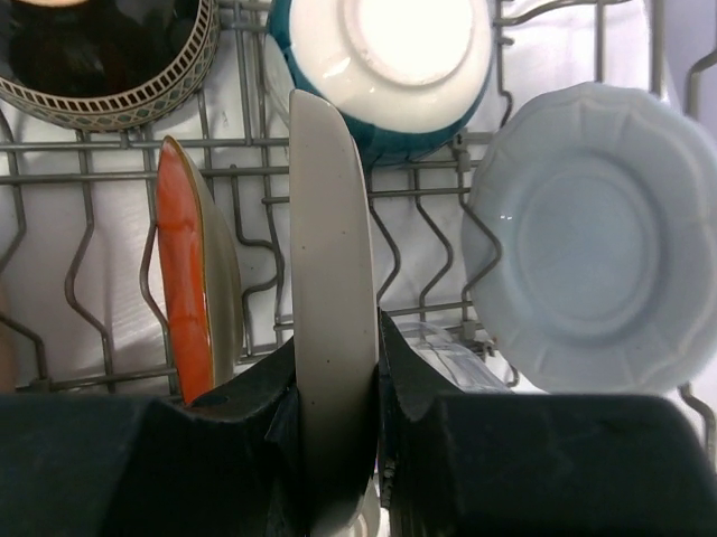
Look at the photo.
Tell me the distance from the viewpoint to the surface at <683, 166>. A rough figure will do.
156 mm.
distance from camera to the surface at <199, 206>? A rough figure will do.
135 mm.
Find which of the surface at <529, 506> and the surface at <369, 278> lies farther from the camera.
The surface at <369, 278>.
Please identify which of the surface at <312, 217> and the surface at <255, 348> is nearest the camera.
The surface at <312, 217>.
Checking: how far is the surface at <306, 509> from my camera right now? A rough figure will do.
86 mm.
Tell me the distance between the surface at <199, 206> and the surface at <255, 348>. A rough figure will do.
128 mm.
